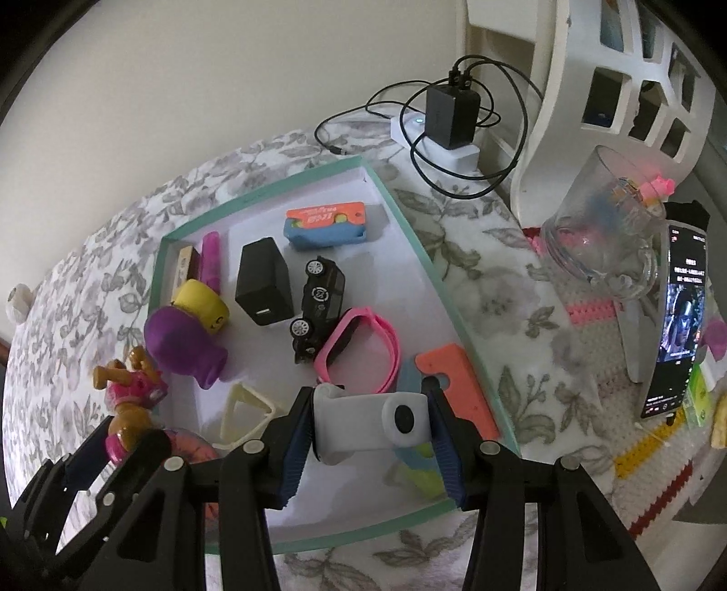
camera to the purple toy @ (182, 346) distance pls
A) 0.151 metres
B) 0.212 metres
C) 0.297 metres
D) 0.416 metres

A)

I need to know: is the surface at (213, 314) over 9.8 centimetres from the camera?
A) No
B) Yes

B)

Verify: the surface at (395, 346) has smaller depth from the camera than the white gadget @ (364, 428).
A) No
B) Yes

A)

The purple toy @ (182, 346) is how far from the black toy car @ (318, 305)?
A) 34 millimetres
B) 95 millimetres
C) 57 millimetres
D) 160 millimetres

B)

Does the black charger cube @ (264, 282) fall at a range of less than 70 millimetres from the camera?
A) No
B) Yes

A)

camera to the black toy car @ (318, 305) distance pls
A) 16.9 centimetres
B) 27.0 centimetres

A)

